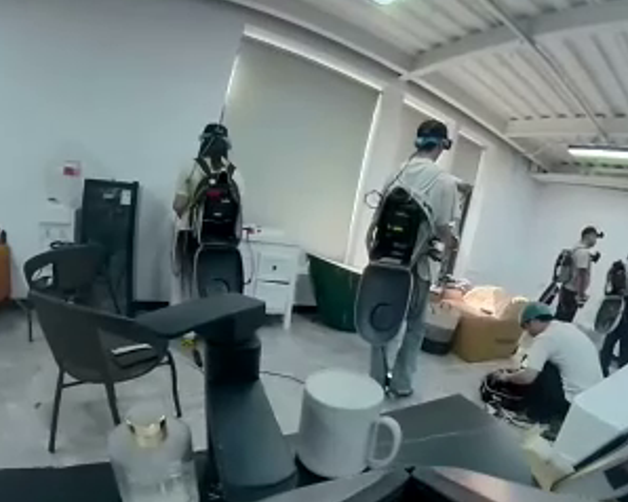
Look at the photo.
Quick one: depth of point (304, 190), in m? approximately 3.277 meters
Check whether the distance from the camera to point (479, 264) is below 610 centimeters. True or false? true
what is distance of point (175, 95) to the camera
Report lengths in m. approximately 2.604 meters
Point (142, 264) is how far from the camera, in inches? approximately 106.1 inches
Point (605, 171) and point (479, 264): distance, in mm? approximately 2318 millimeters
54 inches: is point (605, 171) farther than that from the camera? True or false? true
